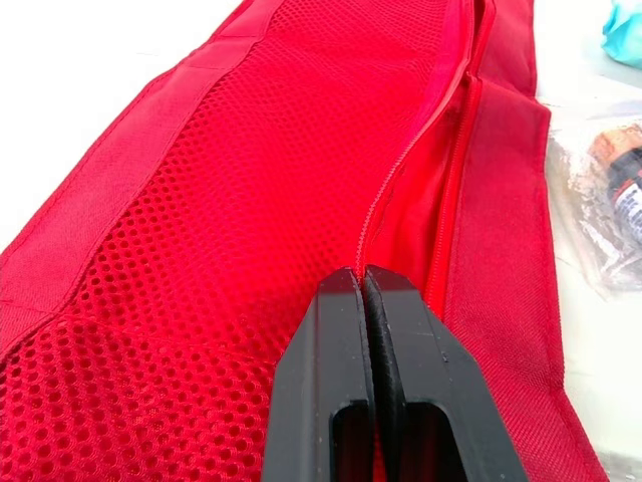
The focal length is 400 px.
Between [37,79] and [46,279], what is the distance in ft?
0.52

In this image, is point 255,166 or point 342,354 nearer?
point 342,354

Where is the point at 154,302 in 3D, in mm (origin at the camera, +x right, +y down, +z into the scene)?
(-44, 16, 103)

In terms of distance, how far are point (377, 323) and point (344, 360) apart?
0.039 feet

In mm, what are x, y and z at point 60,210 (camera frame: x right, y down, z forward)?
(-85, -10, 126)

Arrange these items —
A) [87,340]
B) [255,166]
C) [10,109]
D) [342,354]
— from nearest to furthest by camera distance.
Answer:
[342,354] < [87,340] < [255,166] < [10,109]

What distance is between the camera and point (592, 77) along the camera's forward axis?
21.5 cm

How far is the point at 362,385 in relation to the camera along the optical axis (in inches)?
2.27

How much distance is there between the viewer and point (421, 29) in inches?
6.99

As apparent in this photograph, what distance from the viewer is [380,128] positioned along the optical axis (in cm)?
14.2

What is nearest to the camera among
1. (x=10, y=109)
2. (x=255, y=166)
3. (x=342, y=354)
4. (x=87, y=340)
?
(x=342, y=354)

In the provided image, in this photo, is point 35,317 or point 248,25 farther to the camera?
point 248,25

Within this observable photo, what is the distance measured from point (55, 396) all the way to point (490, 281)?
0.392ft

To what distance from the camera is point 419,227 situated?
0.13 meters

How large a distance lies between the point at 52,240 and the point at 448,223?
12.4cm

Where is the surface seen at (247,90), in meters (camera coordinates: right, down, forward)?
(-0.029, -0.056, 0.149)

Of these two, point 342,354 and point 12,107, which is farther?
point 12,107

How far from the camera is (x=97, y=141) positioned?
14.8cm

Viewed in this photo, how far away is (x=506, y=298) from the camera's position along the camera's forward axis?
0.12 m

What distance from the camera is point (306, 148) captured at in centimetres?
13.7

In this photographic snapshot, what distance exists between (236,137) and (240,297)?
2.39 inches

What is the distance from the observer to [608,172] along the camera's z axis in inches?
6.45

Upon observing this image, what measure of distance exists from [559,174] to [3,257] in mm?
203
